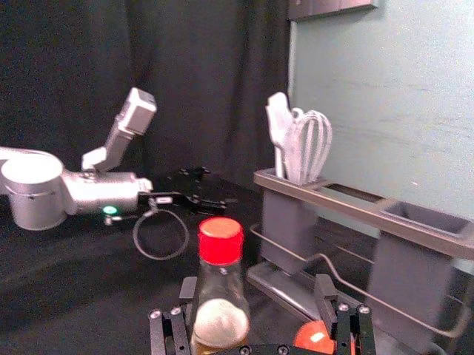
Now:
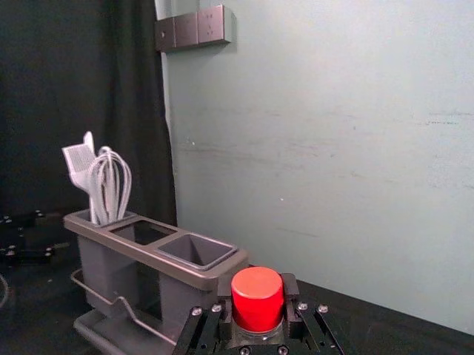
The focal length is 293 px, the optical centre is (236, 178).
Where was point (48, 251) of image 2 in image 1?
[223, 204]
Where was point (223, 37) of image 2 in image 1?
[370, 2]
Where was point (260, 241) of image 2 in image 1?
hidden
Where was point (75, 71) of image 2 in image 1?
[214, 39]
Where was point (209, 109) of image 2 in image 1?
[338, 82]
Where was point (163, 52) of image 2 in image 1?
[293, 22]
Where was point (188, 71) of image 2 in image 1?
[319, 40]
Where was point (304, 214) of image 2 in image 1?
[441, 201]
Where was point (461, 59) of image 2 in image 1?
out of view
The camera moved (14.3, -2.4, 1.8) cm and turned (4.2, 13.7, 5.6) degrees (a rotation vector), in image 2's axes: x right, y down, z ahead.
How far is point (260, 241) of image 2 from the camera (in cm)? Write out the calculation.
Same point in image 1: hidden, so can't triangulate
Depth ≈ 87.8 cm
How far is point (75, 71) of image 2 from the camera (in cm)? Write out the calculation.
Same point in image 1: (214, 39)
Lens distortion: small
Corrected for the turn = (214, 39) rotated by (-4.2, -13.7, -5.6) degrees = (130, 64)
Disparity in x = 130 − 75 = 55 px
Pixels from centre = 130 − 236 = -106 px
Depth = (focal length × move right − pixels from centre × move ahead) / disparity = (293 × 14.3 − (-106) × 1.8) / 55 = (4189.9 − (-190.8)) / 55 = 4380.7 / 55 = 79.6 cm
